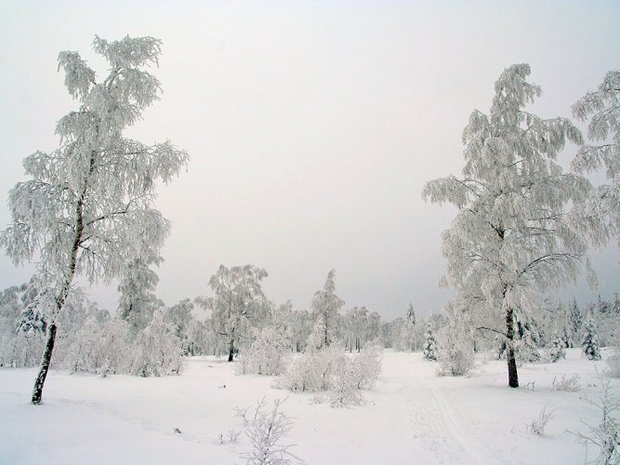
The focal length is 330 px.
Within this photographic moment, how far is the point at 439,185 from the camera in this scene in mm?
13789

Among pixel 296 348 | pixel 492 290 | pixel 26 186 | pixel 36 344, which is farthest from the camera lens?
pixel 296 348

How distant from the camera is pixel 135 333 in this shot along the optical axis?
23330mm

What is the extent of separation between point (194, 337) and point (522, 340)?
28.1m

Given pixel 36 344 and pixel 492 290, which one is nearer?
pixel 492 290

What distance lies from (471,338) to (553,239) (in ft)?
16.0

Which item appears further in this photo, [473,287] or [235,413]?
[473,287]

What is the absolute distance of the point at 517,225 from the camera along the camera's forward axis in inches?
502

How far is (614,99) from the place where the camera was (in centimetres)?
936

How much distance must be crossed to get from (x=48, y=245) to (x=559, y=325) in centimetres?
1662

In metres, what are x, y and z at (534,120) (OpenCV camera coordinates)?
(8.82, -4.38, 13.10)

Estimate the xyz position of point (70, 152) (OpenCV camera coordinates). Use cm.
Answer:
(-638, -214, 892)

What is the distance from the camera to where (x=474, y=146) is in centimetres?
1332

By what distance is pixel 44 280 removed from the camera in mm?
8307

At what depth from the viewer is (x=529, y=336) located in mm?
12173

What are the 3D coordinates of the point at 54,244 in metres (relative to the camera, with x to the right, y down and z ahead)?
(-6.60, 0.30, 8.66)

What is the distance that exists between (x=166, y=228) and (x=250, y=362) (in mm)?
12523

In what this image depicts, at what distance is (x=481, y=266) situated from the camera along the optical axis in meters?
12.8

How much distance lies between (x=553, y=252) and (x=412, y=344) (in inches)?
2461

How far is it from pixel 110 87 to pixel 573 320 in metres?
84.3

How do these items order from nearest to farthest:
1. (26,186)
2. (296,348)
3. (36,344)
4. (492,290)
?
(26,186)
(492,290)
(36,344)
(296,348)

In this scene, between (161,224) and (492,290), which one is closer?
(161,224)

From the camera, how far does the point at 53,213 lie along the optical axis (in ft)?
27.5
